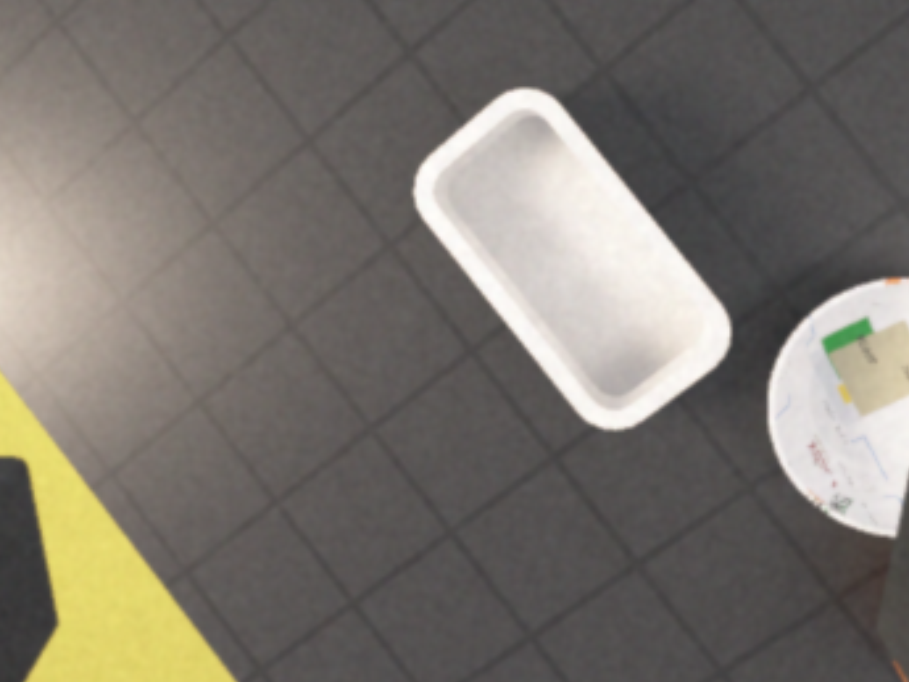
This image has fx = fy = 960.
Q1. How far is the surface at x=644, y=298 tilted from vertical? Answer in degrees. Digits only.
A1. 90

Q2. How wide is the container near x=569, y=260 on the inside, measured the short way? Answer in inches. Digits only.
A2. 2.1

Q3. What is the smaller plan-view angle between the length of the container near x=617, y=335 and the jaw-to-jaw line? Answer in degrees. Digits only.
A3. 51

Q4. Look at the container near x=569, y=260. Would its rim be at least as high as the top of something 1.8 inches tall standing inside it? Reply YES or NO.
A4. NO

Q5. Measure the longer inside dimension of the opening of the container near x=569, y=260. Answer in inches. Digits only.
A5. 4.6

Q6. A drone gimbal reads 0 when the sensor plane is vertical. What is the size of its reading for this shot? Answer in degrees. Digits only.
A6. 77

